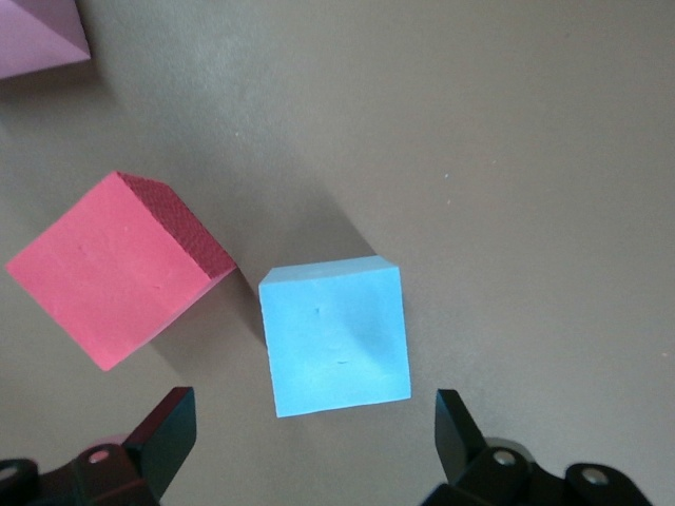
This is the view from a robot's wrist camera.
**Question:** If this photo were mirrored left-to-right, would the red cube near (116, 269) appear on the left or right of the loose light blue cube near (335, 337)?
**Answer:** right

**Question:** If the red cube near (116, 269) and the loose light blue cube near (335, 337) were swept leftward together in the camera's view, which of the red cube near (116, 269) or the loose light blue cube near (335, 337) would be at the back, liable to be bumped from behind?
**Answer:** the loose light blue cube

